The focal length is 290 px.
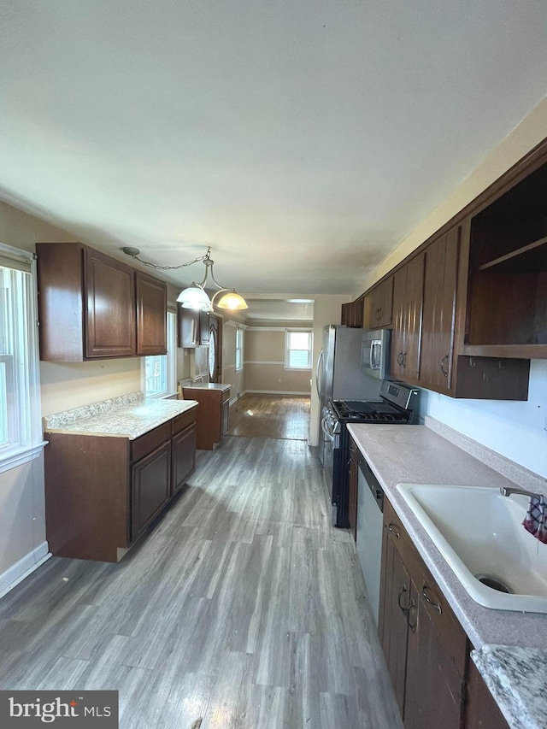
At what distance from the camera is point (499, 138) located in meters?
1.21

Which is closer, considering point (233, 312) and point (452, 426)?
point (452, 426)

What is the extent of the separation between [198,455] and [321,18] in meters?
4.32

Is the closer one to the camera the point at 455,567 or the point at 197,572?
the point at 455,567

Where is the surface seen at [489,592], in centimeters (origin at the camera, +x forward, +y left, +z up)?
(79, -58, -61)

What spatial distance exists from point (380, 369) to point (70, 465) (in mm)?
2506

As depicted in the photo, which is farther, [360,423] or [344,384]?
[344,384]

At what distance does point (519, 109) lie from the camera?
1.06 meters

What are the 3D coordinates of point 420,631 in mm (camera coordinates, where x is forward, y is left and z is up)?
(1014, -504, -917)

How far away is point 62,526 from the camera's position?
2.15 meters

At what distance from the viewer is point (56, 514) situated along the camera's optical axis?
2150 millimetres

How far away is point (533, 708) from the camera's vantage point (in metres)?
0.53

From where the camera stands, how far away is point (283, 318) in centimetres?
894

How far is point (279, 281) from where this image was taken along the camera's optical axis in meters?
3.99

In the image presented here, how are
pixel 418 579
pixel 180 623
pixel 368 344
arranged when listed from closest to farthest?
pixel 418 579, pixel 180 623, pixel 368 344

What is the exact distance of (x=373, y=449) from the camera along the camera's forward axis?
6.05 feet

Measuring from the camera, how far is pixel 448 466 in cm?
161

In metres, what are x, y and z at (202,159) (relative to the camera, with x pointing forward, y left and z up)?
(1.40, 0.33, 0.97)

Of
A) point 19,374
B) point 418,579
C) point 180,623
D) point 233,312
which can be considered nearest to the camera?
point 418,579

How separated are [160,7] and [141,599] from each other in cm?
265

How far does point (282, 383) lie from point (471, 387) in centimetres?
828

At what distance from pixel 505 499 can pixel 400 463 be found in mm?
472

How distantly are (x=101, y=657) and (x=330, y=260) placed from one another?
10.7 feet
